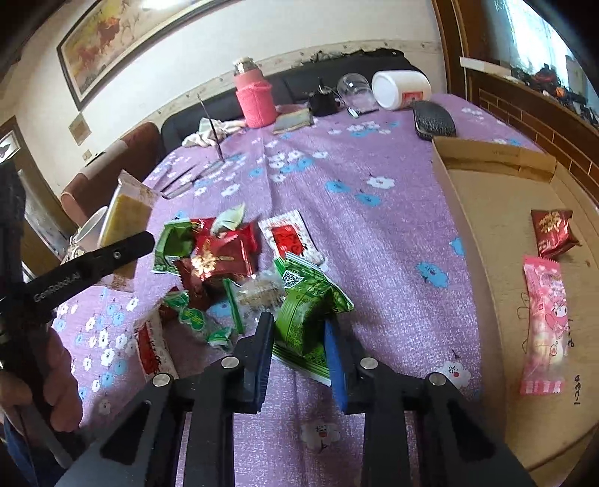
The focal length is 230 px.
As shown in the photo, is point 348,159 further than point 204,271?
Yes

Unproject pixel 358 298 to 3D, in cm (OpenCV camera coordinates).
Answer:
(4.0, 2.5, 14.4)

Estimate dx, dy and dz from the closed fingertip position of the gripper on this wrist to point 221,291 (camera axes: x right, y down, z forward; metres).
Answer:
(-0.059, -0.011, 0.043)

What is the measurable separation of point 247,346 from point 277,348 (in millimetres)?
27

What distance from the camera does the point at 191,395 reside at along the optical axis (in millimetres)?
64

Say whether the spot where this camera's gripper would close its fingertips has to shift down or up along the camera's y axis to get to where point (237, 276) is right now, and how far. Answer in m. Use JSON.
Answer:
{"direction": "up", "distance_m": 0.023}

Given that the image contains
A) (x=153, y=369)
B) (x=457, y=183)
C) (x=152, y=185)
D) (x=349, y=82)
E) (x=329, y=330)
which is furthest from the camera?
(x=152, y=185)

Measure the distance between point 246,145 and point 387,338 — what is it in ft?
1.398

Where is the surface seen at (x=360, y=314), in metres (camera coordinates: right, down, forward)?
(0.040, 0.035, 0.136)

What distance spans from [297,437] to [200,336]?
0.094 meters

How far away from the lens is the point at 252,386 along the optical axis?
2.75 inches

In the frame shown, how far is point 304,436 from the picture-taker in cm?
9.7

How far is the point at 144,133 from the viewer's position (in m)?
1.252

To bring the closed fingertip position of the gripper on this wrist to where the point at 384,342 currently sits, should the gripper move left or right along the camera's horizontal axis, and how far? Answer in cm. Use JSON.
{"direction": "right", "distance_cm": 5.0}

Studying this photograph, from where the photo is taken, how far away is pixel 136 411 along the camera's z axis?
48 millimetres

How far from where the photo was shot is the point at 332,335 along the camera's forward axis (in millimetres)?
96

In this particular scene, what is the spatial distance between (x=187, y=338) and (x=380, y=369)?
145 mm

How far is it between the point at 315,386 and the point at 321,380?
0.010 meters

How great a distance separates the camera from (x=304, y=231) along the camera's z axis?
7.57 inches

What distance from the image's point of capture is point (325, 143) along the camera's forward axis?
1.022 feet

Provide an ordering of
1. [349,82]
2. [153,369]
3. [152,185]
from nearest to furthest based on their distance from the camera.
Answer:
[153,369], [349,82], [152,185]

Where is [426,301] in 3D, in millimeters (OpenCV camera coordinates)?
(83, 27, 127)

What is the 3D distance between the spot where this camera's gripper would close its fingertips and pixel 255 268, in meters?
0.070

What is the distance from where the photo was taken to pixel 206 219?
0.787ft

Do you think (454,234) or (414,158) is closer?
(454,234)

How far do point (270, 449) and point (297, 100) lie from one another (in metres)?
1.497

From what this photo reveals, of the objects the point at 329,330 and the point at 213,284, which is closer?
the point at 329,330
